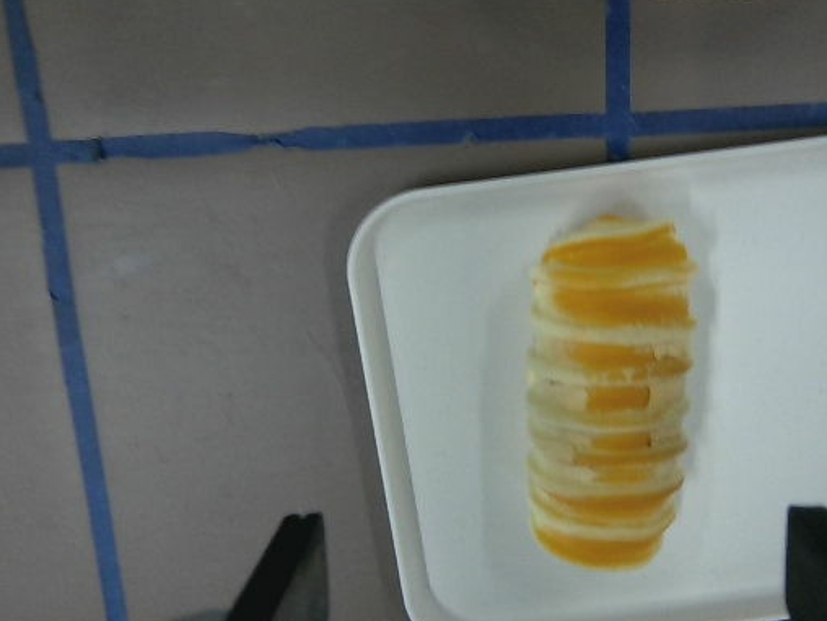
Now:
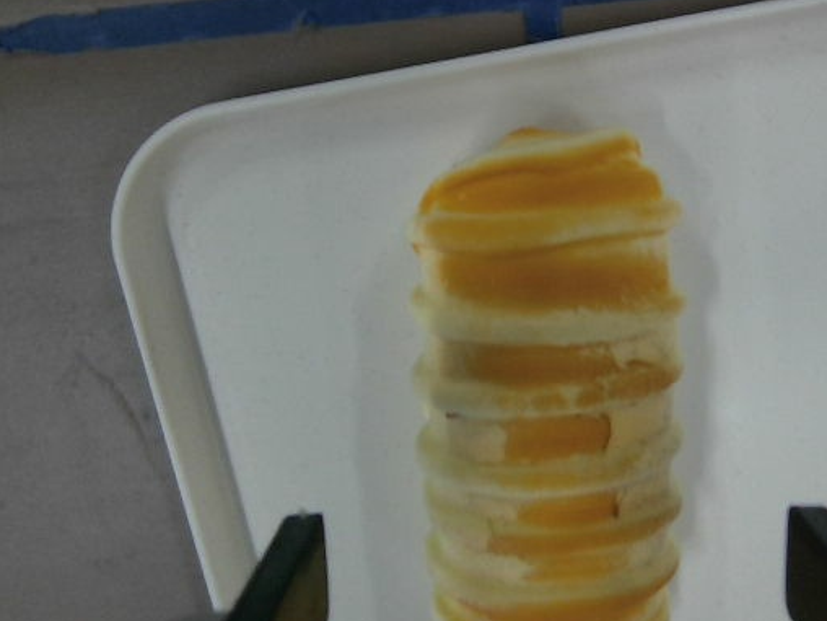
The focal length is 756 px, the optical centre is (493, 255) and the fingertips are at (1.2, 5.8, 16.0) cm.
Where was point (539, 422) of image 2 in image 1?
[609, 388]
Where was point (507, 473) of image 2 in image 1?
[586, 417]
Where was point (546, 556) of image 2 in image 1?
[606, 467]
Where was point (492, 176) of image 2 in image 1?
[589, 246]
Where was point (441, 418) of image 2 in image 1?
[546, 383]
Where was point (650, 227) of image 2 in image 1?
[680, 278]
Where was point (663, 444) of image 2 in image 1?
[679, 406]
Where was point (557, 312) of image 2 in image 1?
[623, 325]
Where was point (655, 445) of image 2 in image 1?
[675, 406]
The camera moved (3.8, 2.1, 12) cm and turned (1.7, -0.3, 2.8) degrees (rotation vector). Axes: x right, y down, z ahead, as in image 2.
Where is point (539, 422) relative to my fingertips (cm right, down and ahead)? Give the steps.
Match in image 1: (609, 388)
Lens distortion: small
With the camera's turn undone = (609, 388) rotated by (-1.7, 0.3, -2.8) degrees = (621, 405)
Parallax in x = 621 - 539 = 82 px
Pixels from centre = 621 - 493 = 128 px
Depth = (focal length * move right - pixels from centre * move ahead) / parallax = (756 * 3.8 - 128 * 12) / 82 = (2872.8 - 1536) / 82 = 1336.8 / 82 = 16.3 cm
Right of the camera = (x - centre x) * depth / focal length = (539 - 493) * 16.3 / 756 = 1.0 cm
Down from the camera = (y - centre y) * depth / focal length = (422 - 255) * 16.3 / 756 = 3.6 cm
From the fingertips = (right, down, depth) - fingertips = (1.0, 3.6, 16.3) - (1.2, 5.8, 16.0) = (-0.2, -2.2, 0.3) cm
If I closed now, would that point be between the fingertips? no
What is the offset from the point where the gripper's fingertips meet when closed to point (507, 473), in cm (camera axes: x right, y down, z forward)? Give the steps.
Match in image 1: (586, 417)
Lens distortion: small
With the camera's turn undone = (586, 417) rotated by (-1.7, 0.3, -2.8) degrees = (599, 436)
Parallax in x = 599 - 507 = 92 px
Pixels from centre = 599 - 493 = 106 px
Depth = (focal length * move right - pixels from centre * move ahead) / parallax = (756 * 3.8 - 106 * 12) / 92 = (2872.8 - 1272) / 92 = 1600.8 / 92 = 17.4 cm
Right of the camera = (x - centre x) * depth / focal length = (507 - 493) * 17.4 / 756 = 0.3 cm
Down from the camera = (y - centre y) * depth / focal length = (473 - 255) * 17.4 / 756 = 5.0 cm
From the fingertips = (right, down, depth) - fingertips = (0.3, 5.0, 17.4) - (1.2, 5.8, 16.0) = (-0.9, -0.8, 1.4) cm
If I closed now, would that point be between the fingertips? maybe
